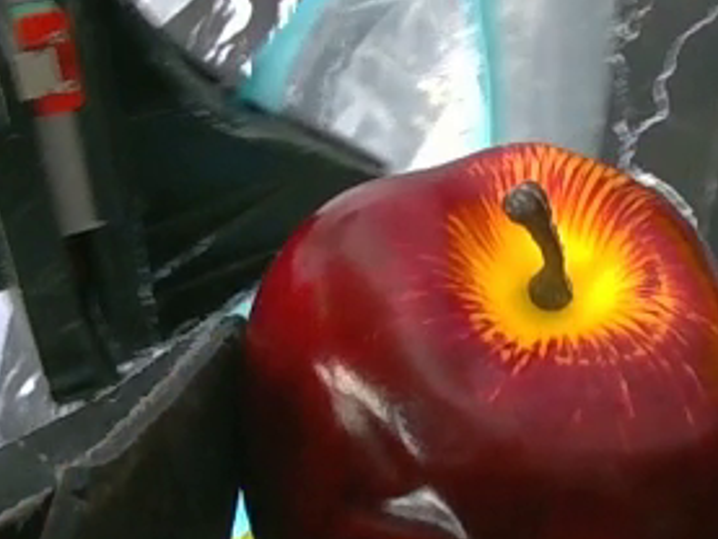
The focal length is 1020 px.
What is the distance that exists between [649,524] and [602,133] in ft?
0.995

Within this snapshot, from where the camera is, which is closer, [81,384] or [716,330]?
[716,330]

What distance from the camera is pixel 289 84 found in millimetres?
251

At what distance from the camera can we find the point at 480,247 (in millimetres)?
122

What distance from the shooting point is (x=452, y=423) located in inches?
4.29

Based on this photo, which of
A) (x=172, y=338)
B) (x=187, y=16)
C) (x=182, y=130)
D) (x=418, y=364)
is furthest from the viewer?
(x=187, y=16)

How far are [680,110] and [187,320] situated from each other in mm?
205

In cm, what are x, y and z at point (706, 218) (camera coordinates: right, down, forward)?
(12.4, -1.8, 34.9)

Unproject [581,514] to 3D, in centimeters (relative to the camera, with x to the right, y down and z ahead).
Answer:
(2.3, 2.6, 10.6)

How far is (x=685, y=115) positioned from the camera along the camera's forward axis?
0.360 meters

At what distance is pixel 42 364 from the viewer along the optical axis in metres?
0.221

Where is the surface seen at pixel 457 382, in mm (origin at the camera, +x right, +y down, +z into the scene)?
(11, 12, 111)

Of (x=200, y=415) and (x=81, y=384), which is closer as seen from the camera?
(x=200, y=415)

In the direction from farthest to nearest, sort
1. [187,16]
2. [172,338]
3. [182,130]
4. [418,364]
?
1. [187,16]
2. [172,338]
3. [182,130]
4. [418,364]

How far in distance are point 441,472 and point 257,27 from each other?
0.521 metres

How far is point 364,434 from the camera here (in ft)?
0.371

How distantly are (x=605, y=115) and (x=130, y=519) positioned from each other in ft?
1.058

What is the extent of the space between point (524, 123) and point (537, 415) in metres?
0.300

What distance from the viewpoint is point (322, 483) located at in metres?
0.117

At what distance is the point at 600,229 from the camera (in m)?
0.126

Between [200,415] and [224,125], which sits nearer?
[200,415]

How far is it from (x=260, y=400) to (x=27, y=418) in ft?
2.257

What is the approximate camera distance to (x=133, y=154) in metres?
0.217
